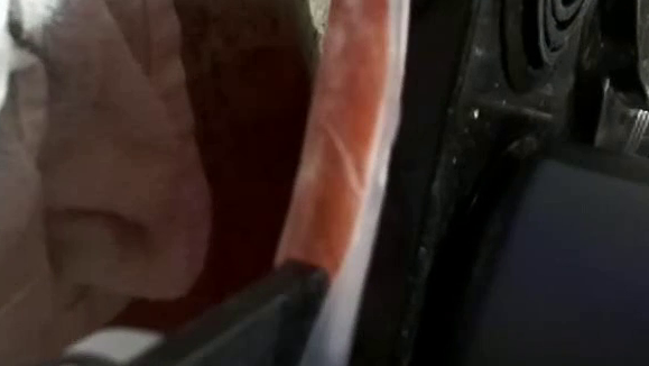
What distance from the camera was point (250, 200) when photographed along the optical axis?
304mm

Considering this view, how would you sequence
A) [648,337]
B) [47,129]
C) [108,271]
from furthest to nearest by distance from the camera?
1. [648,337]
2. [108,271]
3. [47,129]

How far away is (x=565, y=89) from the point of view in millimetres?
564

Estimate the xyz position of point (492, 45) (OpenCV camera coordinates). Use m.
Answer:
(0.076, -0.062, 0.367)

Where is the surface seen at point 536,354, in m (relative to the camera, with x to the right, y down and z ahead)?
(0.091, 0.073, 0.358)

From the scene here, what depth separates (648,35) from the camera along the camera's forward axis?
0.582 metres

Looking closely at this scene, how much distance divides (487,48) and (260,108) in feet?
0.387

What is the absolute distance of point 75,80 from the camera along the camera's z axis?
183mm

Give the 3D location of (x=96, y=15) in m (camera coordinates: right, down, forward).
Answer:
(-0.052, -0.038, 0.187)

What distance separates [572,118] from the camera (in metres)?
0.618

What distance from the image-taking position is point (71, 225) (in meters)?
0.202

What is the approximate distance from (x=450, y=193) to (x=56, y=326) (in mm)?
190

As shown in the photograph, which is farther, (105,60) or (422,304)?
(422,304)

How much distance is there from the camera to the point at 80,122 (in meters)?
0.189

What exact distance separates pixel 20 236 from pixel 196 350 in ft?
0.293

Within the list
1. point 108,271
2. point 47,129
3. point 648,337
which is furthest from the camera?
point 648,337

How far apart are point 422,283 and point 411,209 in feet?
0.108

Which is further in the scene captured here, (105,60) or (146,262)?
(146,262)

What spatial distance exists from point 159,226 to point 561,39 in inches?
11.85

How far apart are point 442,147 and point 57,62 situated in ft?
0.613

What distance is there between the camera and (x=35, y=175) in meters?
0.180

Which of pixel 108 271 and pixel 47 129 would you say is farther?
pixel 108 271

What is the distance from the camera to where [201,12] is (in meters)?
0.248
